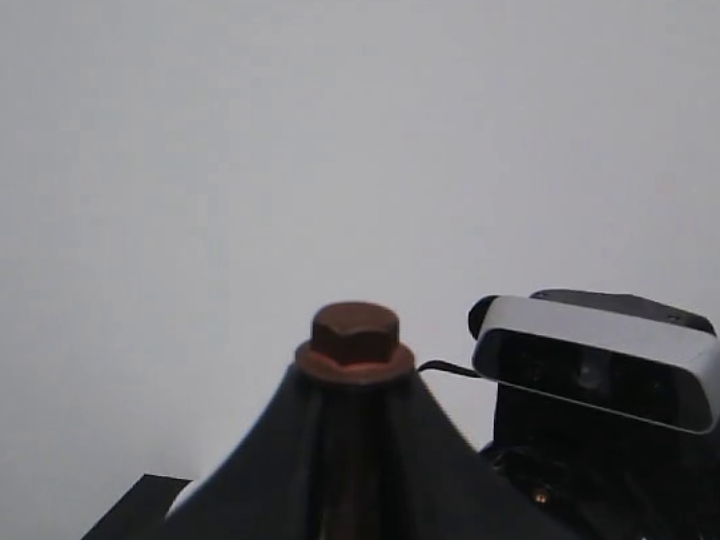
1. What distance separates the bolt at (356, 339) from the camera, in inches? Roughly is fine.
Looks like 4 inches.
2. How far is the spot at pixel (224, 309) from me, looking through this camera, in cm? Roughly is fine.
The depth is 73 centimetres.
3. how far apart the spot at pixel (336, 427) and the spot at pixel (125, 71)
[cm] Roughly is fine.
I get 64 centimetres.
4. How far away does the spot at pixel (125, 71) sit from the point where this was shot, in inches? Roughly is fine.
Maybe 26 inches.
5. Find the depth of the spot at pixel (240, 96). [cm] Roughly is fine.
The depth is 64 centimetres.
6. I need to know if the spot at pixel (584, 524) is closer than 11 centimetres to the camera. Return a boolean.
false
